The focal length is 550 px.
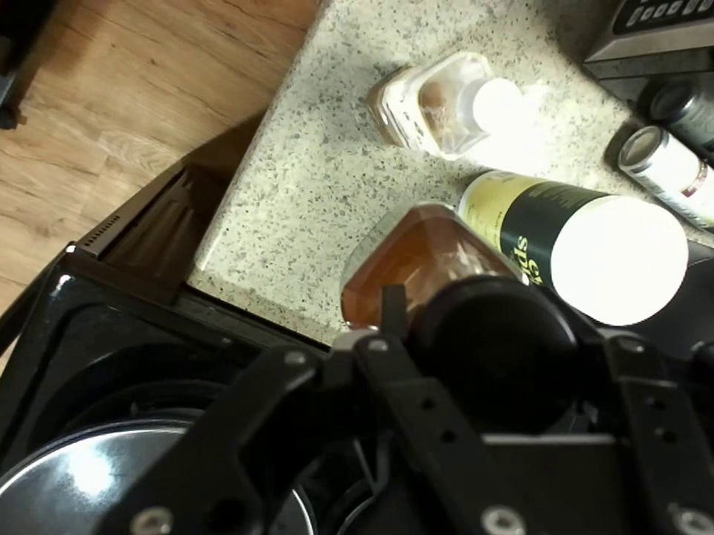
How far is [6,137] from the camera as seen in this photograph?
1195mm

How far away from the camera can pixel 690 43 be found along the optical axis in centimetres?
37.8

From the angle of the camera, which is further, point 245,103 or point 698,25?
point 245,103

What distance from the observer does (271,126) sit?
488 mm

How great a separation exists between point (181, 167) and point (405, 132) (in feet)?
2.872

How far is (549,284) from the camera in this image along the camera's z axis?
38.0 cm

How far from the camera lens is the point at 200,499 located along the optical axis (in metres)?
0.082

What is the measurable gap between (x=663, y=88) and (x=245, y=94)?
952 mm

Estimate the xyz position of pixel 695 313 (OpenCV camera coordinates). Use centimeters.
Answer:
(26.1, 3.6, 41.3)

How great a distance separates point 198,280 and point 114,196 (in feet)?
2.889

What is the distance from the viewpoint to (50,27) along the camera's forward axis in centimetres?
115.3

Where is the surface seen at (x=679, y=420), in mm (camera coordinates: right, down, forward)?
(55, 26, 91)

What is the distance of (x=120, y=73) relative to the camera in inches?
47.41

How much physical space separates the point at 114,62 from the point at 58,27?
0.120m

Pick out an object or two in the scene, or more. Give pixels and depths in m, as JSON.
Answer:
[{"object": "black cap", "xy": [491, 348], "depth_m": 0.137}]

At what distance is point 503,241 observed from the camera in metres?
0.441

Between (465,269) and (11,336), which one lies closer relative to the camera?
(465,269)

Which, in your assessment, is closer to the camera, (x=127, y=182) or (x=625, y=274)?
(x=625, y=274)
